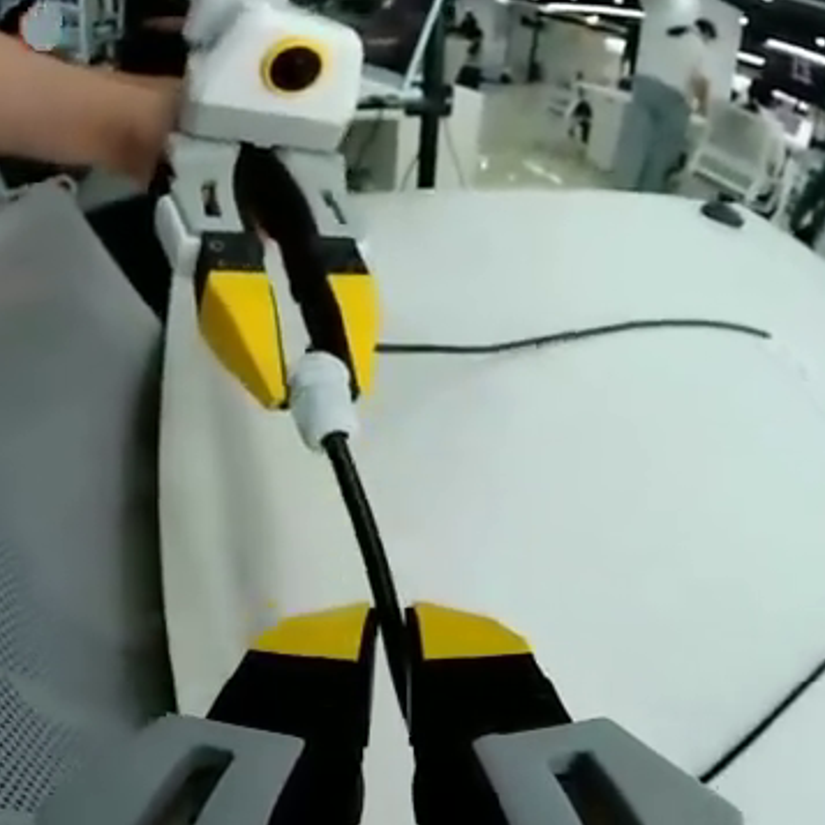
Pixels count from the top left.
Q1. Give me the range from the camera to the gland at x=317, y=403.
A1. 0.145 metres.

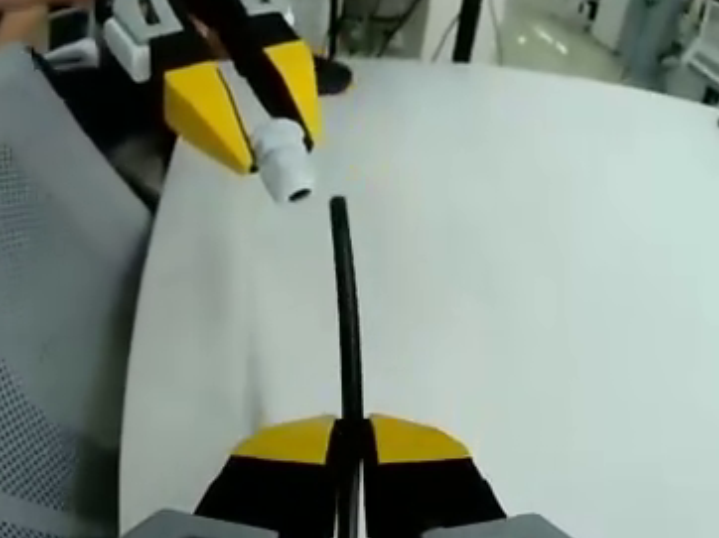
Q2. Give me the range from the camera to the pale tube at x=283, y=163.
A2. 0.145 metres.

